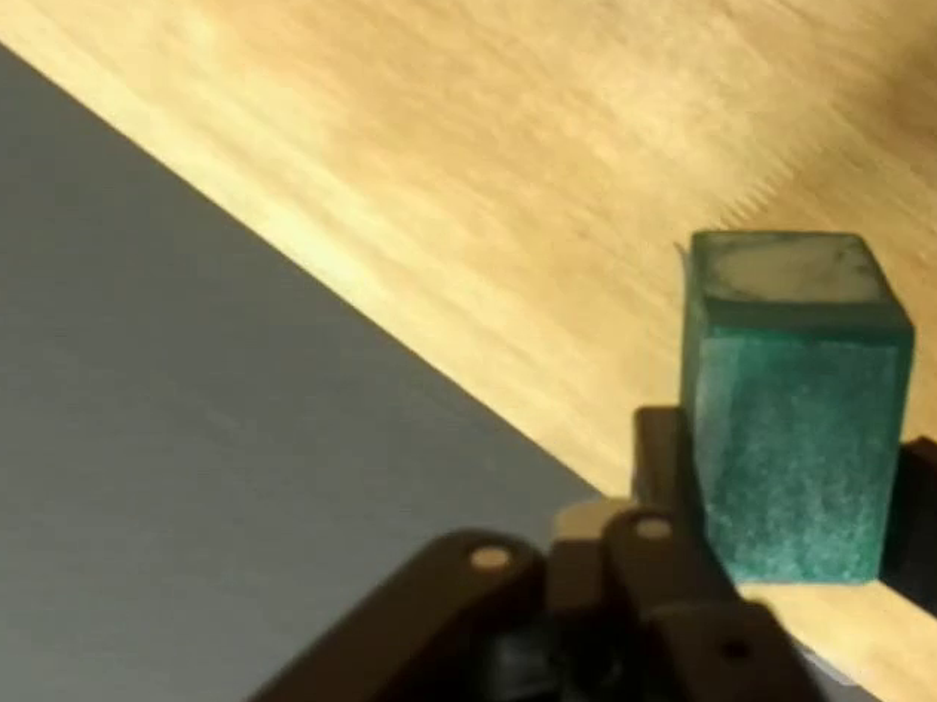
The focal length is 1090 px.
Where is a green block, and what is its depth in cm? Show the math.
Location: (796, 334)
Opposite edges: (682, 405), (902, 409)
Apparent size = √((902 − 682)² + (409 − 405)²) = 220 px
Actual size ≈ 3.0 cm
Distance = focal length × actual size ÷ apparent size = 1090 × 3.0 ÷ 220 = 14.9 cm
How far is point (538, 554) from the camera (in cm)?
12.0
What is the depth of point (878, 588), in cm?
33.5
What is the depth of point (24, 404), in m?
0.417
